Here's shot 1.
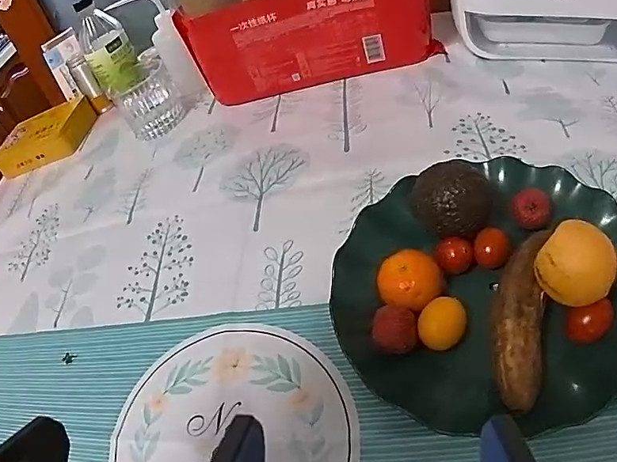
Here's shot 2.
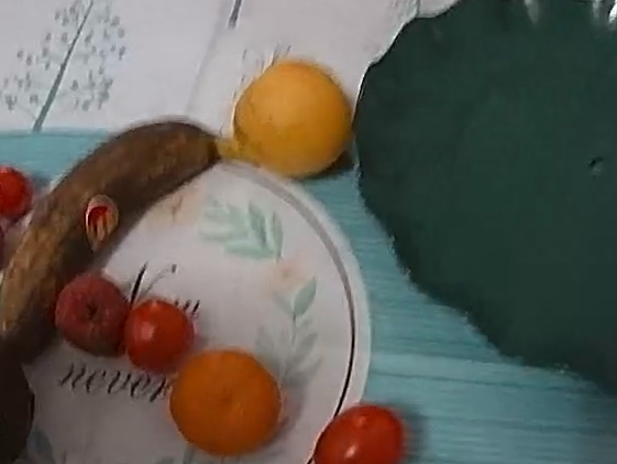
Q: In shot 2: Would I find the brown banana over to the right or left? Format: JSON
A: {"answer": "left"}
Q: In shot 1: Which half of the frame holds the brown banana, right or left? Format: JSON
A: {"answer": "right"}
